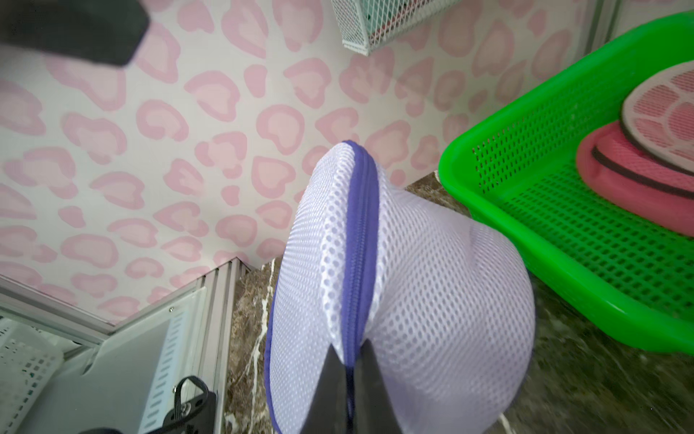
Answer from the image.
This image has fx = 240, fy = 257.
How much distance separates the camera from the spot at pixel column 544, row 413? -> 19.5cm.
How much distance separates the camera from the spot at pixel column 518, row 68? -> 41.5cm.
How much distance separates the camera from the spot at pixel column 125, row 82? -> 29.7cm.
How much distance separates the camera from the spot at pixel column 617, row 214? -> 26.3cm.
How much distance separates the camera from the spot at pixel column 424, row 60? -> 37.0cm.
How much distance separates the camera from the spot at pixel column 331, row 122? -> 38.7cm.
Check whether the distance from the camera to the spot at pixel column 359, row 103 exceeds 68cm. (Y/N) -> N.
